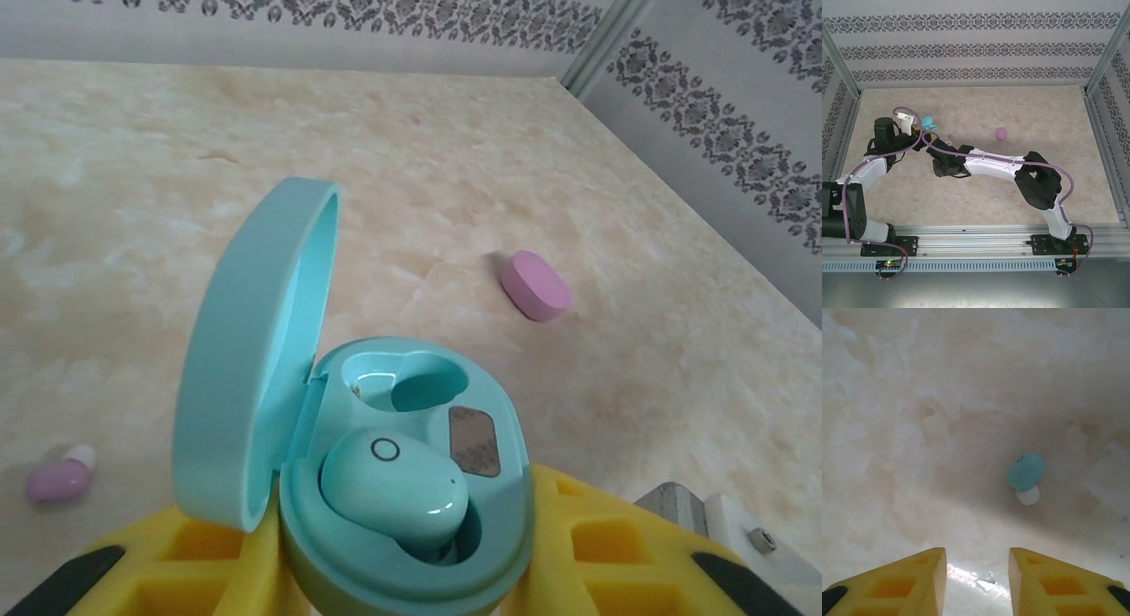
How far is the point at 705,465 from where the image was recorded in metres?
0.380

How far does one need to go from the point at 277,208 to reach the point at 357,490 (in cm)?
4.0

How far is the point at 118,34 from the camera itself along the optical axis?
0.385 meters

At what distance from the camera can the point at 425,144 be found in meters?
0.499

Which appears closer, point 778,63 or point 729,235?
point 778,63

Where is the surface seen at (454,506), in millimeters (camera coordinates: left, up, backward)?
(-7, -26, -69)

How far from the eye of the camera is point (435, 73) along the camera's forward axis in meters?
0.623

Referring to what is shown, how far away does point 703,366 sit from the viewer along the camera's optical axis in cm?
46.0

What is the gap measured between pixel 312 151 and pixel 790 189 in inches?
25.00

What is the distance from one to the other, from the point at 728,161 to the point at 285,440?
818 millimetres

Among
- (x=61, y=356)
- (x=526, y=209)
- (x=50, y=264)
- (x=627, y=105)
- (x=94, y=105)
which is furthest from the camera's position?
(x=627, y=105)

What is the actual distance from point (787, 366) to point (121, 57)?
0.693m

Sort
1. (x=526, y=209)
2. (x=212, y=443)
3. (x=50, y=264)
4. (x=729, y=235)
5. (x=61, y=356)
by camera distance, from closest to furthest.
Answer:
(x=212, y=443) → (x=61, y=356) → (x=50, y=264) → (x=526, y=209) → (x=729, y=235)

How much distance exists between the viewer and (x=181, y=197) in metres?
0.331

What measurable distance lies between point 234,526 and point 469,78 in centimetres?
67.1

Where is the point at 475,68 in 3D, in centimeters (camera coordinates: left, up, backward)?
(-9.7, 32.2, -66.4)

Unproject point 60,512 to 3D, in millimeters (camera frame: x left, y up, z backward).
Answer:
(140, -82, -205)

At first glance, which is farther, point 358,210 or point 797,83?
point 797,83

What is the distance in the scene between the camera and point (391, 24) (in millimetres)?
531

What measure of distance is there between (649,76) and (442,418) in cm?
84.0

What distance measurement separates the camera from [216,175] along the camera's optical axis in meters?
0.356

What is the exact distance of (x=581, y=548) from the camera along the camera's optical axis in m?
0.071

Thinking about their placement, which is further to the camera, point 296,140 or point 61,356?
point 296,140
